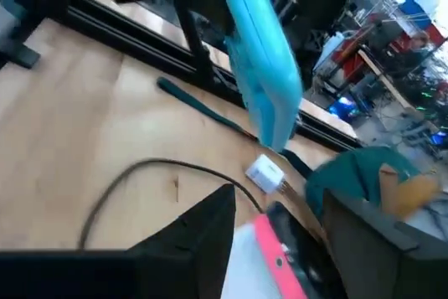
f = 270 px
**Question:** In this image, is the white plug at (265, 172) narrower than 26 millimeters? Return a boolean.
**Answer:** false

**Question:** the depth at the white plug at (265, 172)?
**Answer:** 0.365 meters

